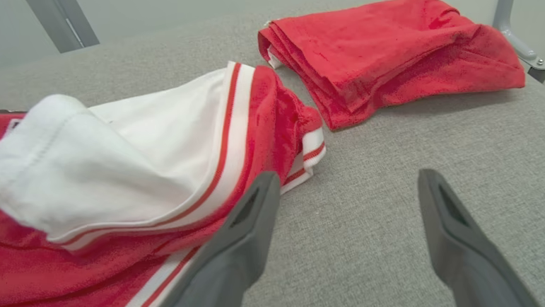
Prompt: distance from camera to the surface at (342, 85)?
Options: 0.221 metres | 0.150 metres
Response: 0.221 metres

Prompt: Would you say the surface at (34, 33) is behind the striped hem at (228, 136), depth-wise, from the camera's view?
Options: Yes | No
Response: Yes

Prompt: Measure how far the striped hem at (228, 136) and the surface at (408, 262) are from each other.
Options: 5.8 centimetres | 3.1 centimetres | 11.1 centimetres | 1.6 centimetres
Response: 11.1 centimetres

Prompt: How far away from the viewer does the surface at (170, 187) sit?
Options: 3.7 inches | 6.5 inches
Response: 6.5 inches

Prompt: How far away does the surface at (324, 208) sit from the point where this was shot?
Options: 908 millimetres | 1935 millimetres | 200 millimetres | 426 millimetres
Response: 200 millimetres

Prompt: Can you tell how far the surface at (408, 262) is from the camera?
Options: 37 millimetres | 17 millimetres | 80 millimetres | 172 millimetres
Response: 172 millimetres

